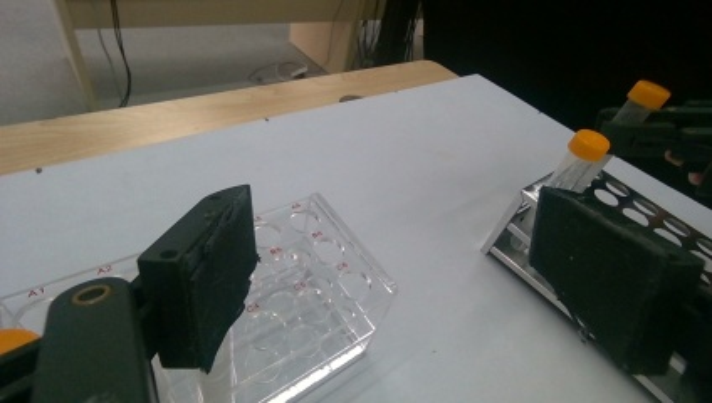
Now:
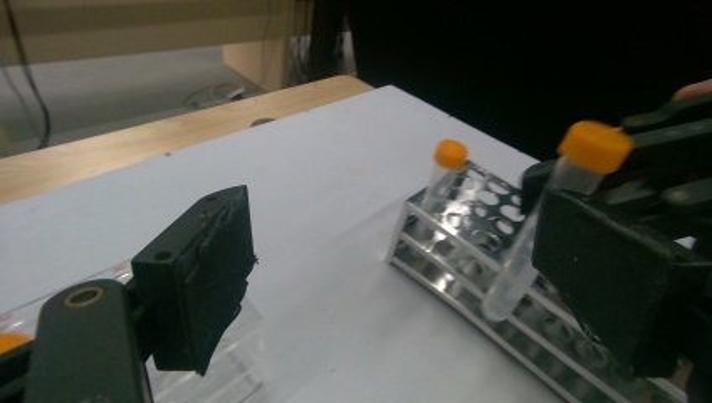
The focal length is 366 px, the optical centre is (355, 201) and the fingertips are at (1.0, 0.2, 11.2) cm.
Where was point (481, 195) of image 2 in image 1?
[599, 194]
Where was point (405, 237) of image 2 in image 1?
[513, 228]
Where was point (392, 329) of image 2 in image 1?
[491, 320]
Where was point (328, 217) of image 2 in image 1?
[421, 199]
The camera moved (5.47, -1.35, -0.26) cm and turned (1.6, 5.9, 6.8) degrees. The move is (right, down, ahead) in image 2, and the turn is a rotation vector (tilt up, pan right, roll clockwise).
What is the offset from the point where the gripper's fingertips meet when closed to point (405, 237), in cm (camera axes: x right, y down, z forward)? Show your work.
Match in image 1: (513, 228)
Lens distortion: small
Without the rotation = (513, 228) rotated by (-1.6, -5.9, -6.8) degrees = (473, 221)
Parallax in x = 473 - 405 = 68 px
Pixels from centre = 473 - 355 = 118 px
Depth = (focal length * move right - pixels from centre * move ahead) / parallax = (366 * 5.47 - 118 * (-0.26)) / 68 = (2002.02 - (-30.68)) / 68 = 2032.7 / 68 = 29.9 cm
Right of the camera = (x - centre x) * depth / focal length = (405 - 355) * 29.9 / 366 = 4.1 cm
Down from the camera = (y - centre y) * depth / focal length = (237 - 201) * 29.9 / 366 = 2.9 cm
From the fingertips = (right, down, depth) - fingertips = (4.1, 2.9, 29.9) - (1.0, 0.2, 11.2) = (3.1, 2.7, 18.7) cm
Between the fingers? no
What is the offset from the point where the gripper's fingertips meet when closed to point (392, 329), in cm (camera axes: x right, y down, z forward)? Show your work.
Match in image 1: (491, 320)
Lens distortion: small
Without the rotation = (491, 320) rotated by (-1.6, -5.9, -6.8) degrees = (464, 313)
Parallax in x = 464 - 392 = 72 px
Pixels from centre = 464 - 355 = 109 px
Depth = (focal length * move right - pixels from centre * move ahead) / parallax = (366 * 5.47 - 109 * (-0.26)) / 72 = (2002.02 - (-28.34)) / 72 = 2030.36 / 72 = 28.2 cm
Right of the camera = (x - centre x) * depth / focal length = (392 - 355) * 28.2 / 366 = 2.9 cm
Down from the camera = (y - centre y) * depth / focal length = (329 - 201) * 28.2 / 366 = 9.9 cm
From the fingertips = (right, down, depth) - fingertips = (2.9, 9.9, 28.2) - (1.0, 0.2, 11.2) = (1.9, 9.7, 17.0) cm
Between the fingers? no
